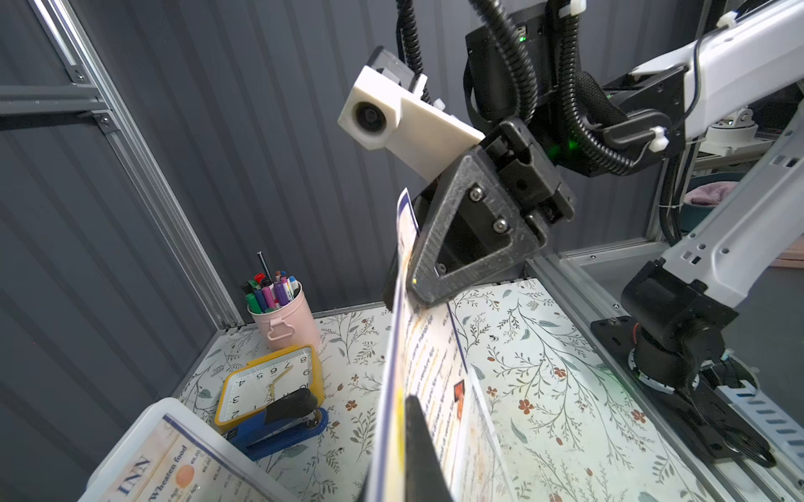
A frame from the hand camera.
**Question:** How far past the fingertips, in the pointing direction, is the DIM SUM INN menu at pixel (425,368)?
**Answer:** 0.020 metres

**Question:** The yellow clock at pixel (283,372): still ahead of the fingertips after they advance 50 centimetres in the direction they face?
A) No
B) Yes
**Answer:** A) No

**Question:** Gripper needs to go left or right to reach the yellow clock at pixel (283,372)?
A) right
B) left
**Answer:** B) left

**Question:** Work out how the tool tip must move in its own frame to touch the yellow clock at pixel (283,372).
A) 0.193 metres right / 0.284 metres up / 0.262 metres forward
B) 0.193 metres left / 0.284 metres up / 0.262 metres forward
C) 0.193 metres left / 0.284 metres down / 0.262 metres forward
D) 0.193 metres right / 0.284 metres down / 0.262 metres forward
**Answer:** C) 0.193 metres left / 0.284 metres down / 0.262 metres forward

